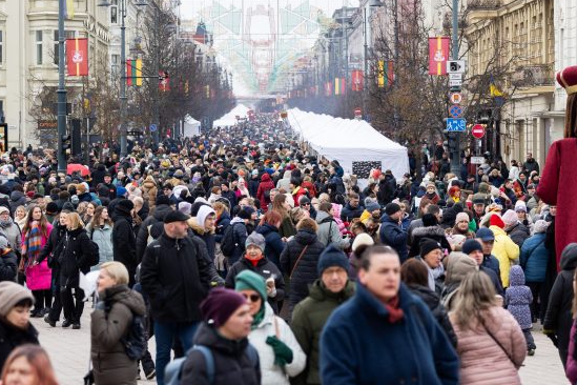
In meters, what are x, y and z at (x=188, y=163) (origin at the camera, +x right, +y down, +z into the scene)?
(-3.12, -0.90, 46.92)

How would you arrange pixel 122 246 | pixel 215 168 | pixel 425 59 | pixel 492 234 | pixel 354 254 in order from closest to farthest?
pixel 354 254
pixel 492 234
pixel 122 246
pixel 215 168
pixel 425 59

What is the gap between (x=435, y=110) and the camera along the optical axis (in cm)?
4328

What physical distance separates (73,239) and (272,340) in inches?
447

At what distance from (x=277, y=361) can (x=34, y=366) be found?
279 centimetres

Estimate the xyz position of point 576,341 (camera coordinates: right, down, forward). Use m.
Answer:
(1.65, 0.85, 8.64)

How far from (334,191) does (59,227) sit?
1306 centimetres

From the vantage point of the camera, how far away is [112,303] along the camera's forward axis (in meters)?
9.66

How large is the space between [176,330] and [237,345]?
626 cm

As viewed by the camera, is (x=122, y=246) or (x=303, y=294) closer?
(x=303, y=294)

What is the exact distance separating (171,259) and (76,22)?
65232mm

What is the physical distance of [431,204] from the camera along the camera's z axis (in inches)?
798

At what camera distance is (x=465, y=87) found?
46133 mm

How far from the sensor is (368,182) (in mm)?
34374

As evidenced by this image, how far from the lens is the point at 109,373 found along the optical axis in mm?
9639

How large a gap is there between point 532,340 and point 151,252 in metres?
5.28

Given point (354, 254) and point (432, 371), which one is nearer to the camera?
point (432, 371)

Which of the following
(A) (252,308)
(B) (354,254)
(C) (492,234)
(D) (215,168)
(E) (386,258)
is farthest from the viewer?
(D) (215,168)

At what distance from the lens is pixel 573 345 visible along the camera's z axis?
8.69m

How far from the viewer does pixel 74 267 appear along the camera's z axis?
18.8m

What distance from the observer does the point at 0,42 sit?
2950 inches

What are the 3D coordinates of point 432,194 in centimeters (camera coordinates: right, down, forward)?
(222, 2, 2315)

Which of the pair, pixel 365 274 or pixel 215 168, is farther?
pixel 215 168
